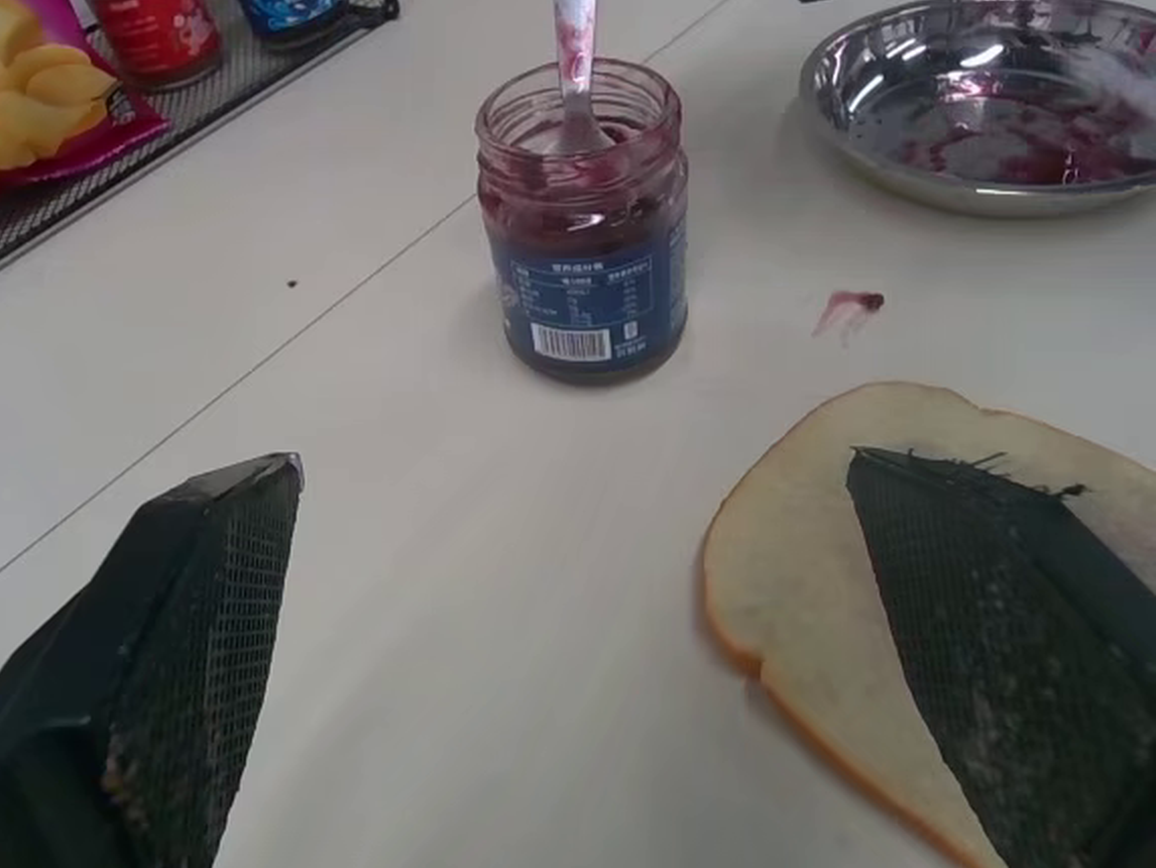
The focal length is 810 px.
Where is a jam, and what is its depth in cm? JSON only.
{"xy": [586, 223], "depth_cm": 19.9}
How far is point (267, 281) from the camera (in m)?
0.310
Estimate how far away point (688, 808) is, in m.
0.164
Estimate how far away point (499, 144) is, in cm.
19.6
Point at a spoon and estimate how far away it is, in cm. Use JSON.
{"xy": [571, 45], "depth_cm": 21.1}
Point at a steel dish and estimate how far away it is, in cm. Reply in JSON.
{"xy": [995, 99], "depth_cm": 30.6}
